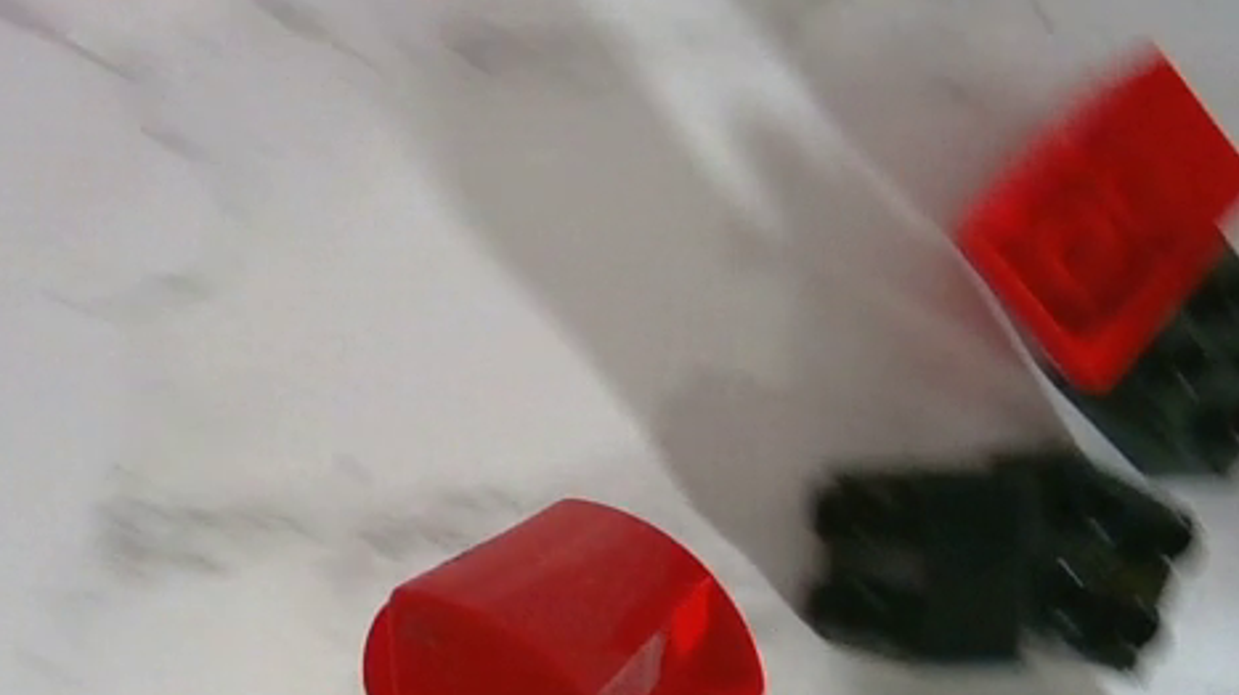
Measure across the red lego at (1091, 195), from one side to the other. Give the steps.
True size ≈ 3.7 cm
Edges: (1038, 142), (1188, 292)
Apparent size = √((1188 − 1038)² + (292 − 142)²) = 212 px
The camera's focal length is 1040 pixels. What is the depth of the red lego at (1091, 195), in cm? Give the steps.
Depth = focal length × true size / apparent size = 1040 × 3.7 / 212 = 18.2 cm
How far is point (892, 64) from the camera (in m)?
0.186
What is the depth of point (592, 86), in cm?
17.5
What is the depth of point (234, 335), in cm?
16.4
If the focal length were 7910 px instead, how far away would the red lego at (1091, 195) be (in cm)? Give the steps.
Depth = focal length × true size / apparent size = 7910 × 3.7 / 212 = 138.1 cm
